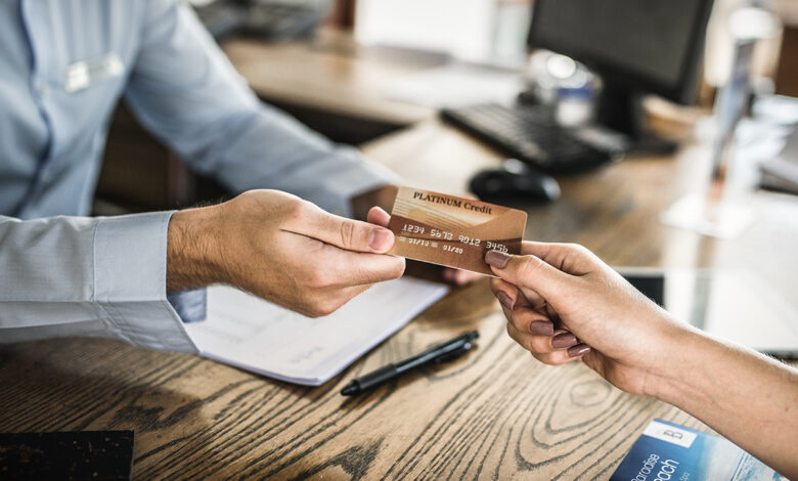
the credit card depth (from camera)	79.8 centimeters
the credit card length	9.7 centimeters
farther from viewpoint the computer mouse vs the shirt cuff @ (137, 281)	the computer mouse
